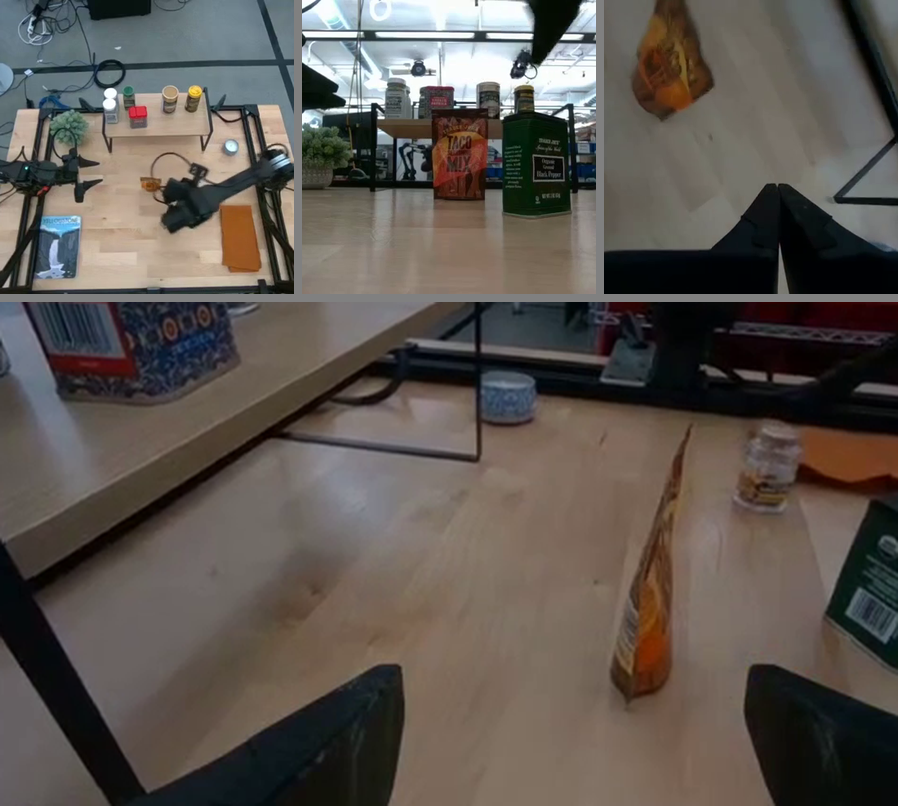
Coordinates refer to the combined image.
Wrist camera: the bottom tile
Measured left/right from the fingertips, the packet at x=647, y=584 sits 47 mm right.
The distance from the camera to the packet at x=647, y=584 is 280 mm.
